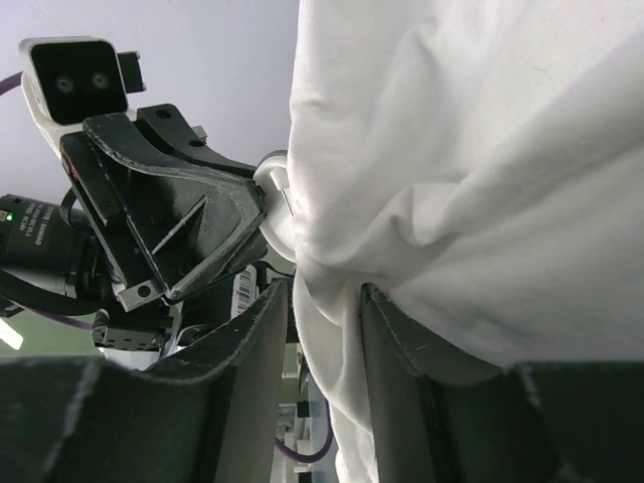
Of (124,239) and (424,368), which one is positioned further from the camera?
(124,239)

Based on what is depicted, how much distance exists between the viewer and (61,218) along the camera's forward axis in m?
0.25

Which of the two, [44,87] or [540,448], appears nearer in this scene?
[540,448]

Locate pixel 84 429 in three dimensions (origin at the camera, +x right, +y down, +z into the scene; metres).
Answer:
(-0.019, 0.015, 0.031)

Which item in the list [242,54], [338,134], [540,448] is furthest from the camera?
[242,54]

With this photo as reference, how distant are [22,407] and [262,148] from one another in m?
0.59

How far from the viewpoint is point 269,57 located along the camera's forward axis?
1.590ft

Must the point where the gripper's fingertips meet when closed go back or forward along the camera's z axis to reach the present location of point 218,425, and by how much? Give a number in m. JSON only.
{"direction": "back", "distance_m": 0.095}

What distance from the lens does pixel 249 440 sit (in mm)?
71

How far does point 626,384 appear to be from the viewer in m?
0.03

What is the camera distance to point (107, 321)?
294 mm

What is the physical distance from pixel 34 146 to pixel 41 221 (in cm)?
43.7

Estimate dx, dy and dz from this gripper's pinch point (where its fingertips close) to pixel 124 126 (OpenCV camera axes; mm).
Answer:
(-108, -77, 61)

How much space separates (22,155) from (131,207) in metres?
0.55

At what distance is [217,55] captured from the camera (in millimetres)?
478

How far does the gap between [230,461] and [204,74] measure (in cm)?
51.4

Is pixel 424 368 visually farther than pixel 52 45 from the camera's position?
No

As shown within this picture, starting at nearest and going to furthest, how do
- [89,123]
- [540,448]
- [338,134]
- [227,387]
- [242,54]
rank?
[540,448]
[227,387]
[338,134]
[89,123]
[242,54]

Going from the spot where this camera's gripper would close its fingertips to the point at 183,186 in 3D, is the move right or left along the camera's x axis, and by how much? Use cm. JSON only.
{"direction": "left", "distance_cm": 6.6}

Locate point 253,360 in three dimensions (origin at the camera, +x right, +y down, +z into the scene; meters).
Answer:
(-0.015, 0.024, 0.077)

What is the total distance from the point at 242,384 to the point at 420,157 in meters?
0.11

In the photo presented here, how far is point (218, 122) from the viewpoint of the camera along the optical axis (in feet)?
1.81

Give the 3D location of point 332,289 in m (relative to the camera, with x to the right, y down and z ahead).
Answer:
(0.002, 0.018, 0.144)

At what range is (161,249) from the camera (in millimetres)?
192

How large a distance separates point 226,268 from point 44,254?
142 mm

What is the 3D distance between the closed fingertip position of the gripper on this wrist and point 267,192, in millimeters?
43

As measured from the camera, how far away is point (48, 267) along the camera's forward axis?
9.71 inches
